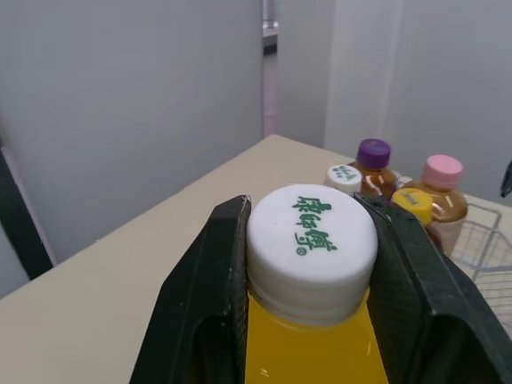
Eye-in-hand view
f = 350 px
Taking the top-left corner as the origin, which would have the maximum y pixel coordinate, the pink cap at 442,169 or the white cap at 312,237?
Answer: the white cap
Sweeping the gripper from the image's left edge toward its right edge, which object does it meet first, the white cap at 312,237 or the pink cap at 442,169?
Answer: the white cap
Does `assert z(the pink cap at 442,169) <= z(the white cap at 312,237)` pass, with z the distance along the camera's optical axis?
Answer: no
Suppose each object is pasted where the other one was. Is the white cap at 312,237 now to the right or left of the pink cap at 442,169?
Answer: right
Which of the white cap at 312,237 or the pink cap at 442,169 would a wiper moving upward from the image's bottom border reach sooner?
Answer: the white cap
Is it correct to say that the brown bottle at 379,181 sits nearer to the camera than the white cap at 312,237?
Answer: no
